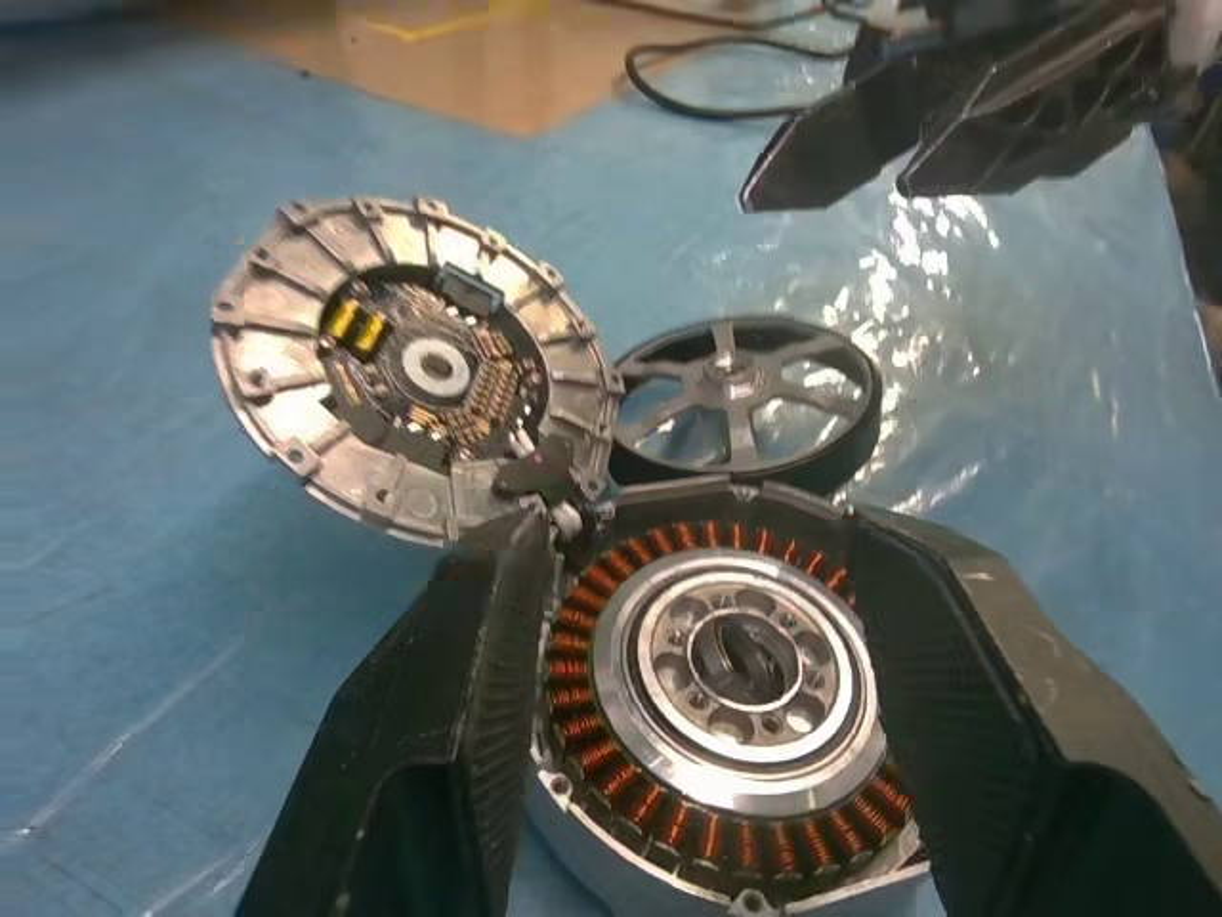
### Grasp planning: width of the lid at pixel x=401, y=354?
Roughly 3 inches.

